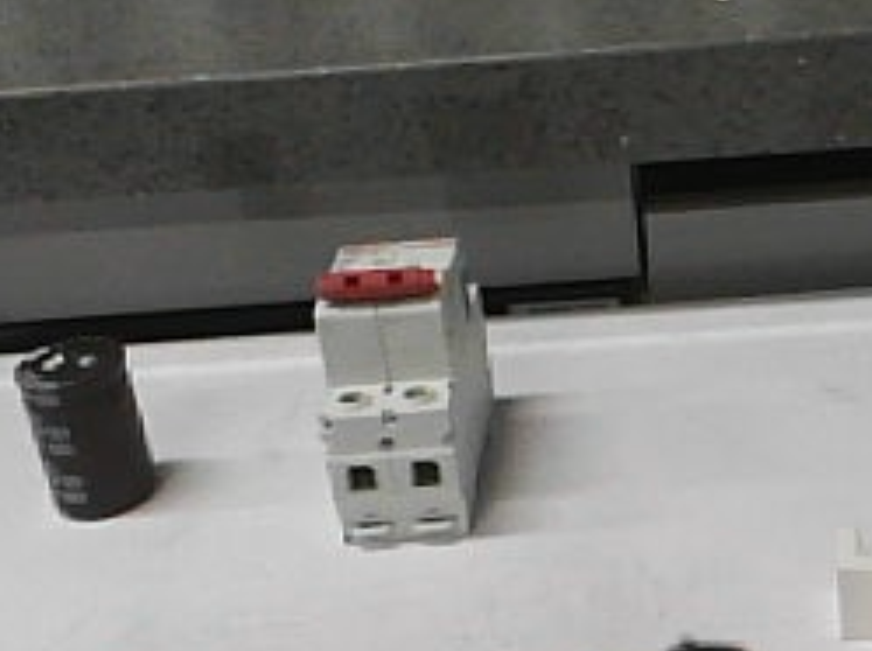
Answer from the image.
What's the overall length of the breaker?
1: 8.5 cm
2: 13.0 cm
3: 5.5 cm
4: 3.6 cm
1: 8.5 cm

